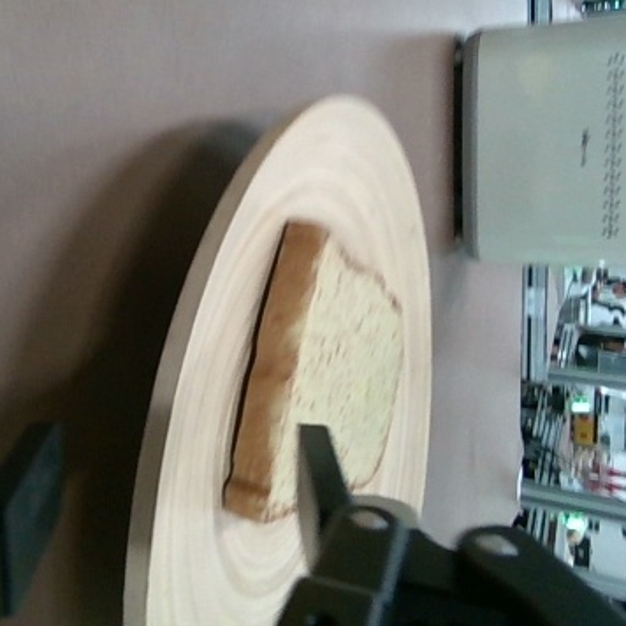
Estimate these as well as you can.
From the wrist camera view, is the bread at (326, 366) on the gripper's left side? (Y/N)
N.
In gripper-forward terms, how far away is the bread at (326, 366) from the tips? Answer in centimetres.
10.4 centimeters.
